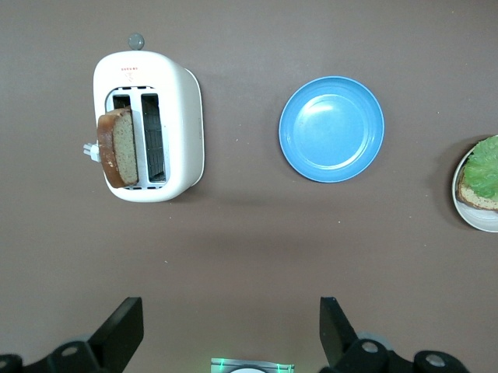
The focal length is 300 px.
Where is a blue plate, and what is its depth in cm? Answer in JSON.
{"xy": [331, 130], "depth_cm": 58.2}
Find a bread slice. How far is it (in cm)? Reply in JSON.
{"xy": [114, 127], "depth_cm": 38.2}
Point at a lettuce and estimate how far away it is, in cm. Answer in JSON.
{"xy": [481, 166], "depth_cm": 56.3}
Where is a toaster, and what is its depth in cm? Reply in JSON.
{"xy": [142, 81], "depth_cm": 42.3}
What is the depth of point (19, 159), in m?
0.617
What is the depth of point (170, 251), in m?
0.650
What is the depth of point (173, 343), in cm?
69.6
